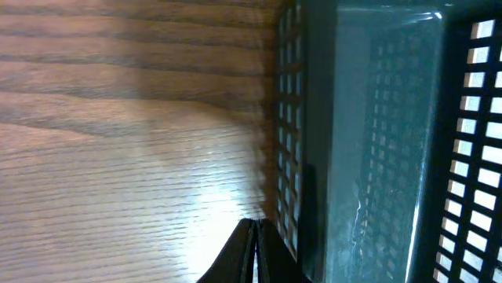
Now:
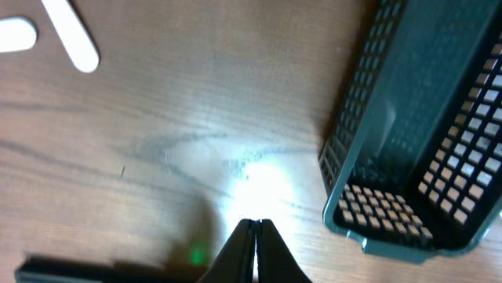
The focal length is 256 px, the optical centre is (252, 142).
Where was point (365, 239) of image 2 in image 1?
out of view
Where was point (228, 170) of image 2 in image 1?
out of view
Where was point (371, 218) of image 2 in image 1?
out of view
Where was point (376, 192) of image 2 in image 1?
out of view
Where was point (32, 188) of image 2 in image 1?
out of view
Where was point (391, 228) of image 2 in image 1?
out of view
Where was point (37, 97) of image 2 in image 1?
out of view
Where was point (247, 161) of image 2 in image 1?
out of view
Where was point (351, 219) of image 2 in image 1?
out of view
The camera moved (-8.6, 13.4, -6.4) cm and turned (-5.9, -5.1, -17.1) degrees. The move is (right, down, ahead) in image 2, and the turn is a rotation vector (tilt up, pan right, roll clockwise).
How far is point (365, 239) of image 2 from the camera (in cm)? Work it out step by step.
In image 1: out of view, so can't triangulate
Depth by eye ~ 19.5 cm
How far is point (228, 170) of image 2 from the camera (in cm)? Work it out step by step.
In image 1: out of view, so can't triangulate
Depth by eye ~ 27.4 cm
